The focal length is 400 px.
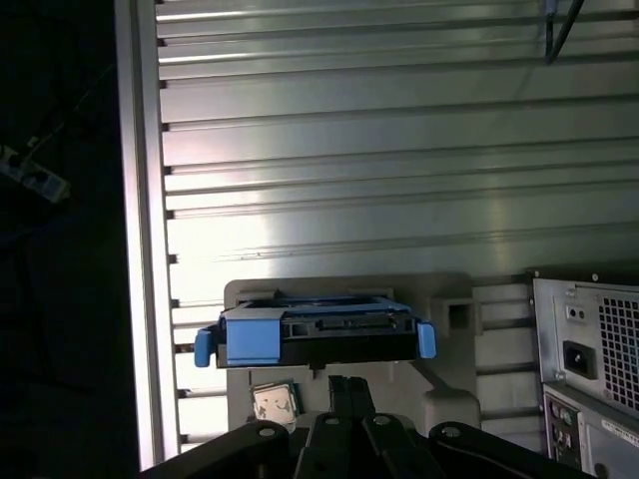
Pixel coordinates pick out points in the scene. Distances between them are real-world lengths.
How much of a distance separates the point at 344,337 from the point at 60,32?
4.646ft

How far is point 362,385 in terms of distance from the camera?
0.145m

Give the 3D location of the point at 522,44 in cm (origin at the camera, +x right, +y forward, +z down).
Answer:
(18.8, 36.2, -18.6)

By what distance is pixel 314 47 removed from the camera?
35.9 centimetres

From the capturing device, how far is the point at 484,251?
13.98 inches

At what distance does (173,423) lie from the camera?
34.6 centimetres

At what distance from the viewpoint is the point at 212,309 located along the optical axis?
35.0 cm

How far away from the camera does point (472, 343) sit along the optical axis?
348 mm

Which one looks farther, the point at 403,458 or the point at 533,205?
the point at 533,205

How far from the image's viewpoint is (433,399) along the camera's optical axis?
209 mm

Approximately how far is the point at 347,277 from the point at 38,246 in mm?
1135

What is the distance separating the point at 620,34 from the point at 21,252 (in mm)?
1377

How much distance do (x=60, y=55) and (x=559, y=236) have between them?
4.555 feet

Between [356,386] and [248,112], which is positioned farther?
[248,112]

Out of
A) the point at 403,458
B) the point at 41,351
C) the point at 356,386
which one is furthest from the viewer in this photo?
the point at 41,351

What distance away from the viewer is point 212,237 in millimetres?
352

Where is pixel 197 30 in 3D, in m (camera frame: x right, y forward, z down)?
(-0.112, 0.358, -0.196)

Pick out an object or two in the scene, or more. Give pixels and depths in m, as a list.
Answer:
- pale grey holder (449, 300): 0.308 m
- disk (319, 334): 0.197 m
- small processor chip (272, 404): 0.327 m
